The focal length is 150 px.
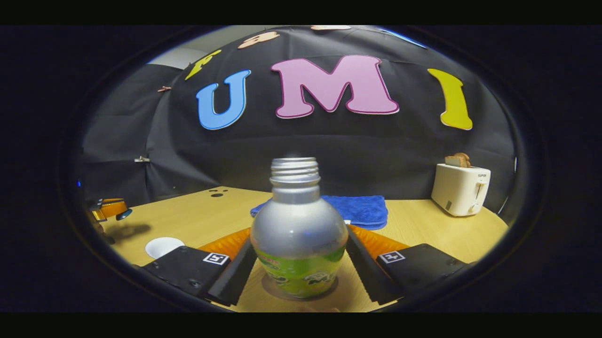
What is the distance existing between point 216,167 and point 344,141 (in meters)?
0.54

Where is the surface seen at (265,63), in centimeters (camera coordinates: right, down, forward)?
(-12.8, -43.1, 37.2)

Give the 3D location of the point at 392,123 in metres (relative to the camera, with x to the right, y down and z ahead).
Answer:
(0.242, -0.154, 0.332)

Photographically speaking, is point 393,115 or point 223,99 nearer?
point 393,115

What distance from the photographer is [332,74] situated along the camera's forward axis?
13.16 inches

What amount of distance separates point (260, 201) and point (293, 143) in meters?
0.24

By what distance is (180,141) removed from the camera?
1.662ft

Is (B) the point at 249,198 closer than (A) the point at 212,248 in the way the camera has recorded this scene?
No

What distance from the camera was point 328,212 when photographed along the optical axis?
0.325 ft

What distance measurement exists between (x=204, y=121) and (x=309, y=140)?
45.4cm

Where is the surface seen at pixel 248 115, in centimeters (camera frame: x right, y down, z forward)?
(-18.6, -22.7, 45.6)

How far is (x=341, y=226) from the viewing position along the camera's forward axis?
0.10m

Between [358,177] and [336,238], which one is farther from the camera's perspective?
[358,177]

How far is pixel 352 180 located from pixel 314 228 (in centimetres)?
37.0

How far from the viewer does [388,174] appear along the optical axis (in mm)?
382

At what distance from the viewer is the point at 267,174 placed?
52.9 cm

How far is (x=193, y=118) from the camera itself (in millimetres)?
488

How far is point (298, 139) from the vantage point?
1.435ft

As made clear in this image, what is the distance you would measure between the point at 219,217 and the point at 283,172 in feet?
1.15

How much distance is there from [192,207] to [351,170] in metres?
0.53

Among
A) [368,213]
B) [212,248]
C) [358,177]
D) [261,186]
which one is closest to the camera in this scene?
[212,248]

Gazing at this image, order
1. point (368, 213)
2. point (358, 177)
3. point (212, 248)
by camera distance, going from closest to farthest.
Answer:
point (212, 248) < point (368, 213) < point (358, 177)

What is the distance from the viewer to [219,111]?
0.47 meters
